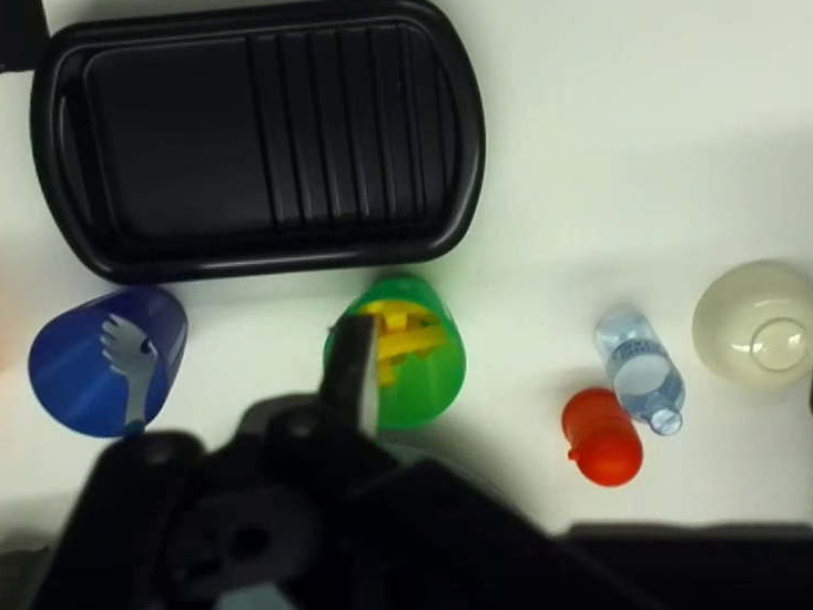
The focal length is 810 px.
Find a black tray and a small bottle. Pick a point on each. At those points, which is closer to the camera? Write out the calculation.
Black tray: at (262, 133), depth ≈ 48.7 cm
Small bottle: at (647, 379), depth ≈ 43.5 cm
Compare the depths: 43.5 < 48.7
Answer: small bottle
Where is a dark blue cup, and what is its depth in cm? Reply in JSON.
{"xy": [104, 355], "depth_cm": 49.5}
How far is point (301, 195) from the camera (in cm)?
49.7
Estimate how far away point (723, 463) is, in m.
0.541
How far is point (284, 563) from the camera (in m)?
0.116
